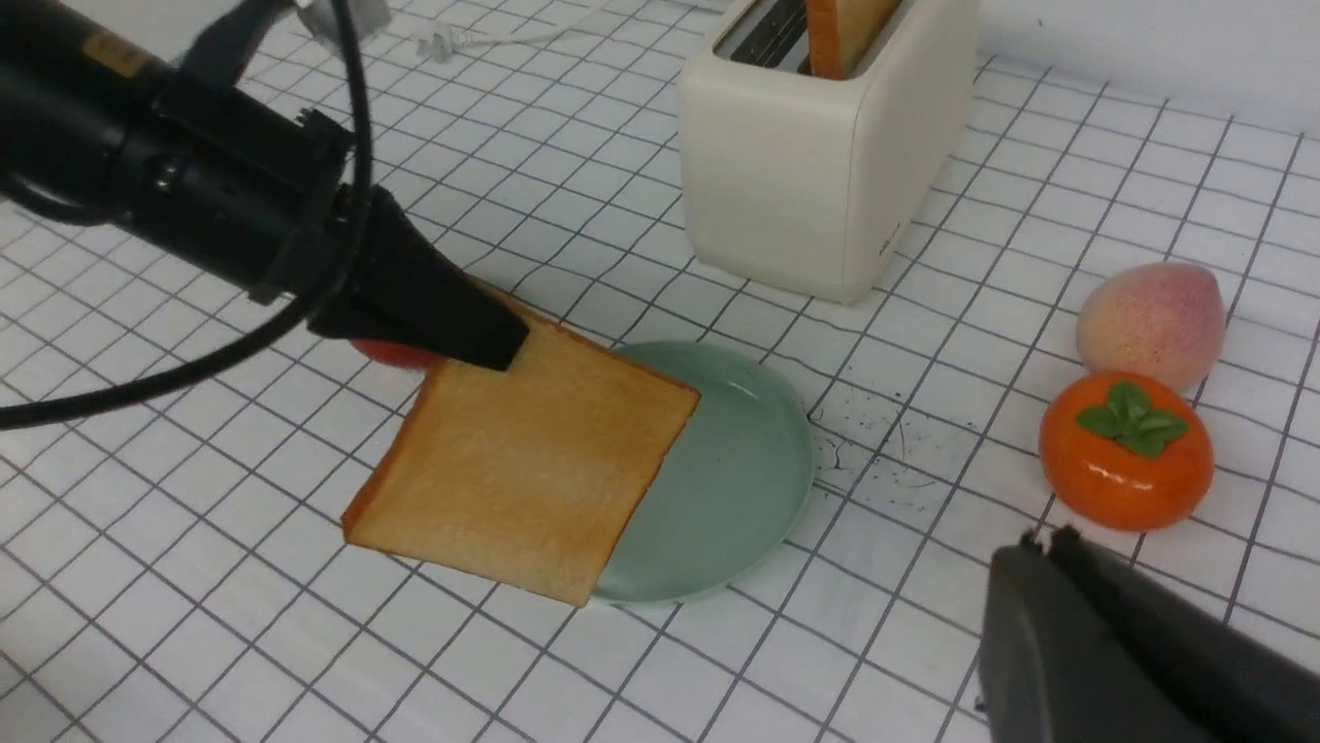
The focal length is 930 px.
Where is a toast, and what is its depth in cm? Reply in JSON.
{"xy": [506, 486], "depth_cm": 41.0}
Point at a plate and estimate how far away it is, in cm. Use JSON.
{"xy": [722, 507], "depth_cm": 53.2}
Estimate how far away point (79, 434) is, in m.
0.645
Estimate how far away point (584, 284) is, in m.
0.678
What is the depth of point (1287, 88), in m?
0.678
